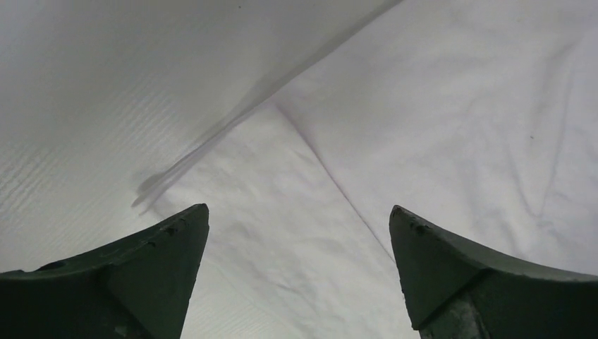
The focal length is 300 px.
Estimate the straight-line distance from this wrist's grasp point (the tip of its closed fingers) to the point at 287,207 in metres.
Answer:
0.064

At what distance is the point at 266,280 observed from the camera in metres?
0.240

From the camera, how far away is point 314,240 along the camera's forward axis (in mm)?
229

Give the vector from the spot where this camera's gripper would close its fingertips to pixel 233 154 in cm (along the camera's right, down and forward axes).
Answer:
(-4.0, -3.0, 4.2)

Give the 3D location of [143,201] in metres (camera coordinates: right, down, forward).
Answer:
(-0.103, 0.019, 0.197)

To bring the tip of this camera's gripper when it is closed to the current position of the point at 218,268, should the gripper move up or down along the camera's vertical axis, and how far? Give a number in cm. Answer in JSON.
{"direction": "down", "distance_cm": 5.4}

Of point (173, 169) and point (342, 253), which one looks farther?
point (342, 253)

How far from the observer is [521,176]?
230 millimetres

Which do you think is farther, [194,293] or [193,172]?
[194,293]

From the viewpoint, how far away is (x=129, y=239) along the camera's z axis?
99 millimetres

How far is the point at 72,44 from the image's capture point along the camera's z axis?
154 mm

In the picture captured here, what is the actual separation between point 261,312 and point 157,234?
182mm

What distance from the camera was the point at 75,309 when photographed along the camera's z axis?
0.210 feet

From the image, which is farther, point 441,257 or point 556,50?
point 556,50

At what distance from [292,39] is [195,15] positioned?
0.169 feet

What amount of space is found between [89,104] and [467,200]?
261 mm

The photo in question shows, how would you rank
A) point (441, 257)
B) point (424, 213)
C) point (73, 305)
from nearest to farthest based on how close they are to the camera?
point (73, 305)
point (441, 257)
point (424, 213)

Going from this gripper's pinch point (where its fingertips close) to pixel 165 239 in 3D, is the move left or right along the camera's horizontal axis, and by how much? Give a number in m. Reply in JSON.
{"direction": "left", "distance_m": 0.045}

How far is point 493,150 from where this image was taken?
0.216 meters

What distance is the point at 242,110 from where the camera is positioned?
0.180 meters

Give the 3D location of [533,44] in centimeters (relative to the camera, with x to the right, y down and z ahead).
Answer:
(14.5, -8.0, 18.6)

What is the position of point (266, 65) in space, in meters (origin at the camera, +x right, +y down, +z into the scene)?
(-0.019, -0.061, 0.171)

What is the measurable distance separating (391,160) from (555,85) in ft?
0.393

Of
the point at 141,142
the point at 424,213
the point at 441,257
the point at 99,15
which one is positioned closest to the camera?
the point at 441,257

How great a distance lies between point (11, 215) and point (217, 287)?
0.141m

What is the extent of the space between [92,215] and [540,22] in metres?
0.306

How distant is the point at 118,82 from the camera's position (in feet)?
0.541
